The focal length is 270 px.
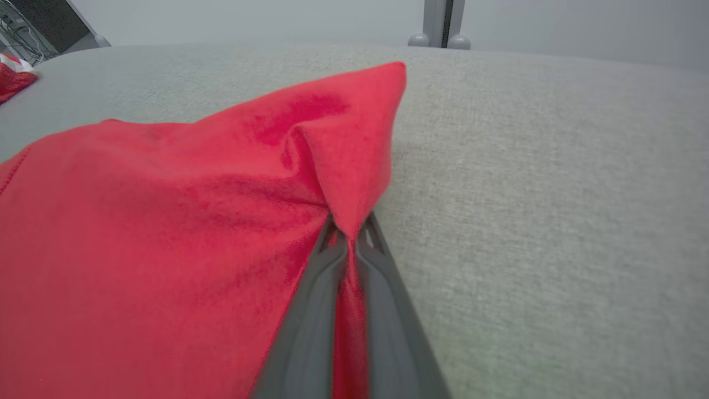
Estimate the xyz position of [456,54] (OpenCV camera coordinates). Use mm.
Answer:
(87, -118, 224)

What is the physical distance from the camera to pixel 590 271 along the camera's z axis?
10.3 centimetres

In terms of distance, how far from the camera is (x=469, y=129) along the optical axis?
0.157 m

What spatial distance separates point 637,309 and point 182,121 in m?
0.271

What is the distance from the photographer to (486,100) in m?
0.174

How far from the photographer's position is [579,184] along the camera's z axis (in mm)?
126

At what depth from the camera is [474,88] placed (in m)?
0.185

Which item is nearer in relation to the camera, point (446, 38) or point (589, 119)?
point (589, 119)

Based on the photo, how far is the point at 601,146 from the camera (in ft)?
0.458

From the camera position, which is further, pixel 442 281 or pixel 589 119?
pixel 589 119

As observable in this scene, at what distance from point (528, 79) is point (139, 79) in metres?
0.347

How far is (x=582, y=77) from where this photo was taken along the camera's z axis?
18.4cm

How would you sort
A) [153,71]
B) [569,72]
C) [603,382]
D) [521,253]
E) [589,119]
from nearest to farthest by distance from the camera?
[603,382]
[521,253]
[589,119]
[569,72]
[153,71]

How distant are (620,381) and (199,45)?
0.421 metres

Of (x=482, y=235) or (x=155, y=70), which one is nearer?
(x=482, y=235)

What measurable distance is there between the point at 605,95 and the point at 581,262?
13.3 cm

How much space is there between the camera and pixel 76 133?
0.193m

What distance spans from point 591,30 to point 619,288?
476mm

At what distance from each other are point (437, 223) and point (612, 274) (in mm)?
69

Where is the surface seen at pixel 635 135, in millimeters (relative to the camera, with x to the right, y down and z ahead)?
(157, -34, 142)

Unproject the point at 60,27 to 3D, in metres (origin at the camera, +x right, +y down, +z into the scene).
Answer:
(-1.651, -0.955, 1.419)

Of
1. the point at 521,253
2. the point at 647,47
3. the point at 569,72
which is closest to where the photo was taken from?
the point at 521,253

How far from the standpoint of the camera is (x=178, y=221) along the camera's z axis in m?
0.118
